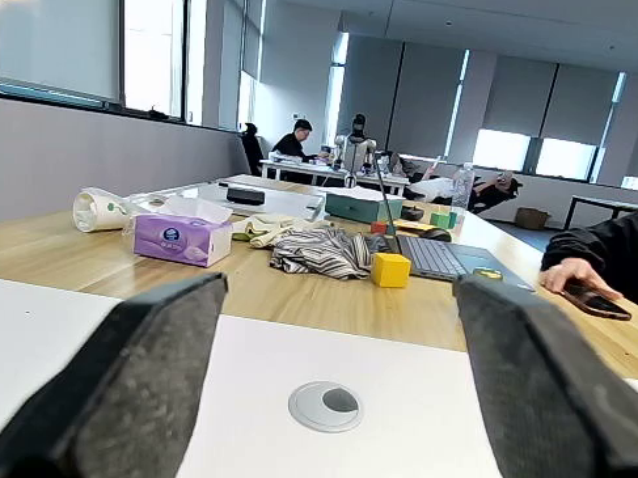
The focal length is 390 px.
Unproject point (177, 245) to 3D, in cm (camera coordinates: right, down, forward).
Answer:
(-21.6, 1.0, 61.2)

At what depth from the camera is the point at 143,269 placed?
22.24 inches

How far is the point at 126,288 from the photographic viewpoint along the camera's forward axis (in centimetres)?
49.6

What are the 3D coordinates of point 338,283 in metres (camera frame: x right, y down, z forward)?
(0.031, 0.069, 0.607)

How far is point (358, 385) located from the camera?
0.336m

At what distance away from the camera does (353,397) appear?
0.319 meters

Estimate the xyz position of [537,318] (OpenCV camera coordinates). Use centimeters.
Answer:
(3.7, 1.3, 6.6)

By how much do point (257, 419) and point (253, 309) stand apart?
210 mm

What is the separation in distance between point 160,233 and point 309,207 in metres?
0.609

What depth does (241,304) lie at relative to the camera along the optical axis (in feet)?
1.629

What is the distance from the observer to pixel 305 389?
1.052 feet

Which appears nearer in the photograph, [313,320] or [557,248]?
[313,320]

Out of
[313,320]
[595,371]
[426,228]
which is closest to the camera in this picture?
[595,371]

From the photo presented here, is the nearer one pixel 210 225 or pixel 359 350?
pixel 359 350

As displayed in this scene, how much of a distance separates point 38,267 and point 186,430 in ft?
1.820

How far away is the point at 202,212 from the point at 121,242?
0.136 m

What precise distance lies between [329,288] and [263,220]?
1.001 ft

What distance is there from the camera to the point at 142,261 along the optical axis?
59.4cm

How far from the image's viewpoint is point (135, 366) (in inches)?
2.46

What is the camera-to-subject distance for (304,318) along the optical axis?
480 mm

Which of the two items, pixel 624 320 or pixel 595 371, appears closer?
pixel 595 371

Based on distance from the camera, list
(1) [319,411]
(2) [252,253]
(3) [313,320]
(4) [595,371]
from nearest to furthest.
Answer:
(4) [595,371], (1) [319,411], (3) [313,320], (2) [252,253]
